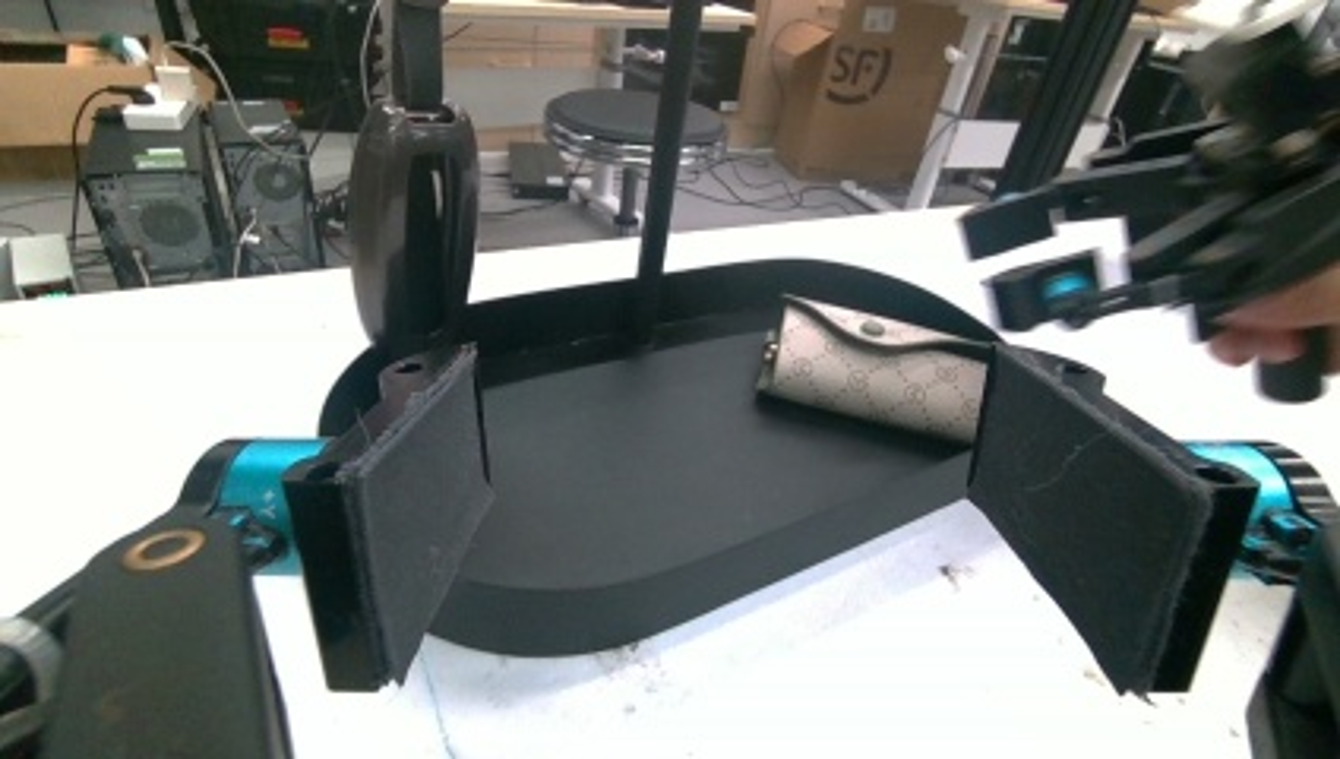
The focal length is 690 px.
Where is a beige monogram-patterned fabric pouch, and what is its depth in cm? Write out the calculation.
Pixel: (880, 371)
Opposite edges: (863, 418), (888, 320)
Size in the image = √((888 − 863)² + (418 − 320)²) = 101 px
True size ≈ 4.7 cm
Depth = focal length × true size / size in the image = 690 × 4.7 / 101 = 32.1 cm
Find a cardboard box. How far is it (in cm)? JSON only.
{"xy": [867, 74], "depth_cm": 244.2}
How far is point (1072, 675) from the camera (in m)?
0.21
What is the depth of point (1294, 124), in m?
0.22
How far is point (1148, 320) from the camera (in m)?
0.45
